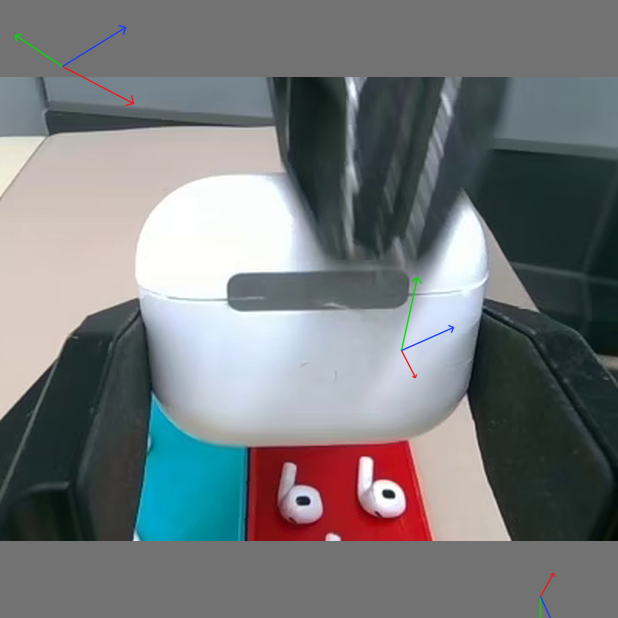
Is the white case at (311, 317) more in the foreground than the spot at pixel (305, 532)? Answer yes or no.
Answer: Yes.
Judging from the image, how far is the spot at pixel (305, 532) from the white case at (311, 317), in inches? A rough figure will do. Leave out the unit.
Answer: 7
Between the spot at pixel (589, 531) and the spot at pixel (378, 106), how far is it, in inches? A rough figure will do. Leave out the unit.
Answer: 2
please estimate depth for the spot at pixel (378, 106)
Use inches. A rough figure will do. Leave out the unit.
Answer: 3
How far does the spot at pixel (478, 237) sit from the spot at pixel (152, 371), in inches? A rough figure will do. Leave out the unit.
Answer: 2
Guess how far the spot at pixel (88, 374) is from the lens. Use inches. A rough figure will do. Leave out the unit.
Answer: 3
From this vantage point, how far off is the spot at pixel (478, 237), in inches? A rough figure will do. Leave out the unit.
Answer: 3
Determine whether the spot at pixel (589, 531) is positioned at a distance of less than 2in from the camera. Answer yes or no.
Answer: No.
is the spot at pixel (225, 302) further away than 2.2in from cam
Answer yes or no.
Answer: Yes.
